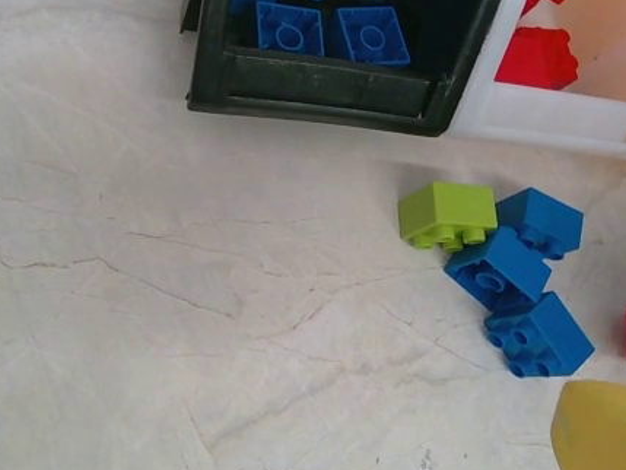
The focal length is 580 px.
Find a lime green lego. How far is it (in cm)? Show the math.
Pixel: (445, 213)
Edges: (399, 216), (496, 216)
Apparent span = 496 - 399 = 97 px
Real span ≈ 4.3 cm
Depth = focal length · real span / apparent span = 580 · 4.3 / 97 = 25.7 cm
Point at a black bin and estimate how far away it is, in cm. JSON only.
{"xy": [313, 97], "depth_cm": 24.3}
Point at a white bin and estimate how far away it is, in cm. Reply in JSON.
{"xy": [561, 118], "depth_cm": 27.4}
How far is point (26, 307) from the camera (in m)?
0.217
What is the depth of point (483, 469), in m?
0.250
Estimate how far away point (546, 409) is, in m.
0.269
